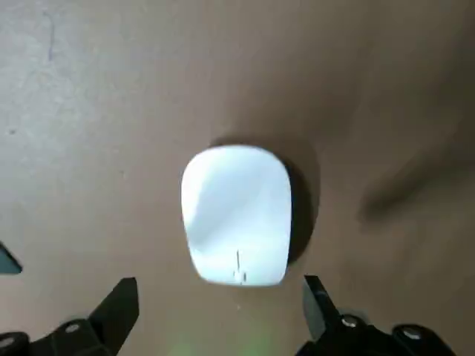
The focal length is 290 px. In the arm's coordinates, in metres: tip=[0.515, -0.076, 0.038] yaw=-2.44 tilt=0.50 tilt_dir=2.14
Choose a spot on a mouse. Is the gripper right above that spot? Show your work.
Mouse: at (237, 214)
Spot straight below the gripper: (226, 253)
Error right in the image ≈ 0.007 m
Error up in the image ≈ 0.030 m
Image right, in the arm's axes = (cos(yaw), sin(yaw)) = (cos(-2.44), sin(-2.44)) = (-0.764, -0.645)
Image up, in the arm's axes = (-sin(yaw), cos(yaw)) = (0.645, -0.764)
Move = error right · image right + error up · image up = 0.007 · (-0.764, -0.645) + 0.030 · (0.645, -0.764) = (0.014, -0.027) m
Goal = tip + move = (0.515, -0.076) + (0.014, -0.027) = (0.529, -0.103) m
Length of the move = √(0.014² + (-0.027)²) = 0.030 m
Lined up (within 0.02 m)? 0.030 ≥ 0.02, so no
